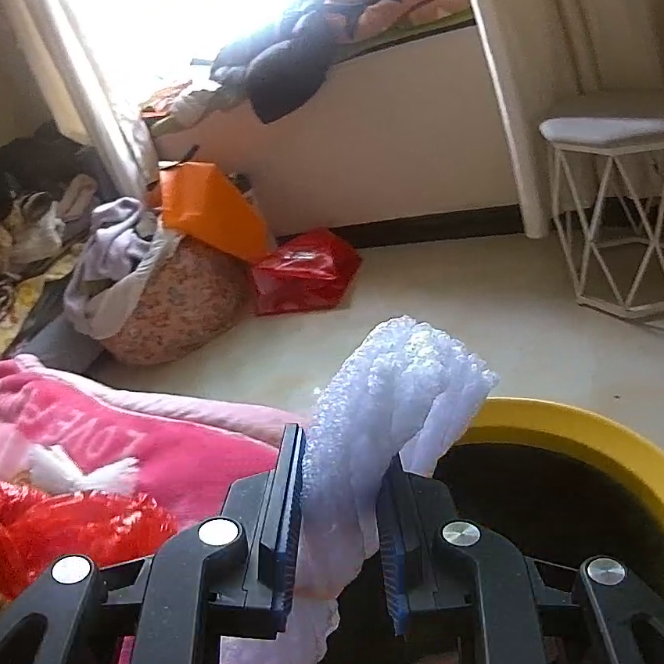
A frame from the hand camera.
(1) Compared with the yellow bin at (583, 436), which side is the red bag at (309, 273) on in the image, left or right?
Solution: Left
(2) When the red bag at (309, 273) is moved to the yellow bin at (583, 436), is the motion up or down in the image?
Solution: Down
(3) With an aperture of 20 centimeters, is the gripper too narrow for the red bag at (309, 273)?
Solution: Yes
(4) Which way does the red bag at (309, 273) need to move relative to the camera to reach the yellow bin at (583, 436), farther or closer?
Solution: Closer
